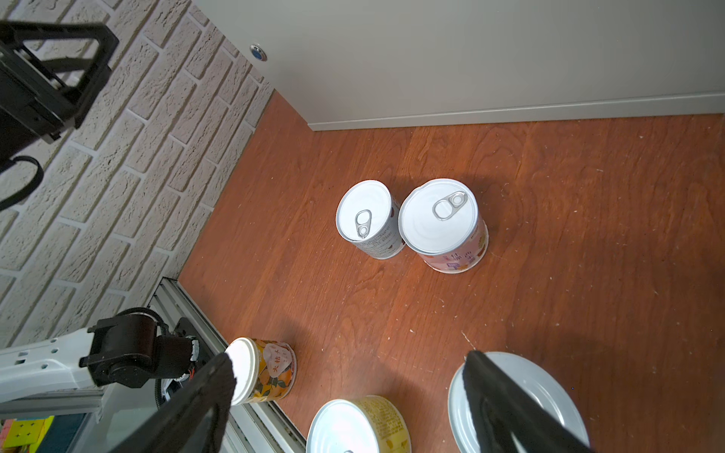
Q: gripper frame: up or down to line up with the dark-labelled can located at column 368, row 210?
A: down
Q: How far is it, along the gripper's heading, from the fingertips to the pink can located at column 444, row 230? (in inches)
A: approximately 5.6 in
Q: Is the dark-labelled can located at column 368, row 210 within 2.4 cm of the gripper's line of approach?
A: no
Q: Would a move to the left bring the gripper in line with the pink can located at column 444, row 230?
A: no
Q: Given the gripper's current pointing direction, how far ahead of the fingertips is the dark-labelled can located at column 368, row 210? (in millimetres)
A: approximately 207 mm
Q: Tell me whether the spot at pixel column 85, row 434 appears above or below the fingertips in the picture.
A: below
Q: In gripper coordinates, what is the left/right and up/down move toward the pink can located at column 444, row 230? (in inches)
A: right by 3.6 in / down by 1.0 in
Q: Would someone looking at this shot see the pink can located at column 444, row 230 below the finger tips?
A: no
